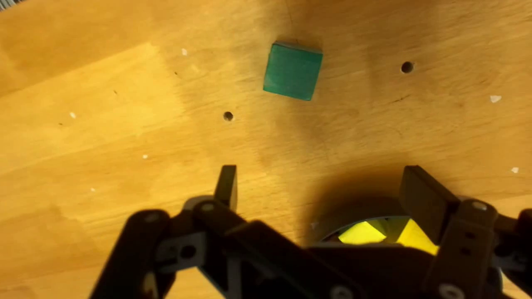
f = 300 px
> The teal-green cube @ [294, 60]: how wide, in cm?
I'd put it at 4 cm.
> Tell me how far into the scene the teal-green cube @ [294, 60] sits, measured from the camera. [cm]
The teal-green cube @ [294, 60] sits about 23 cm away.
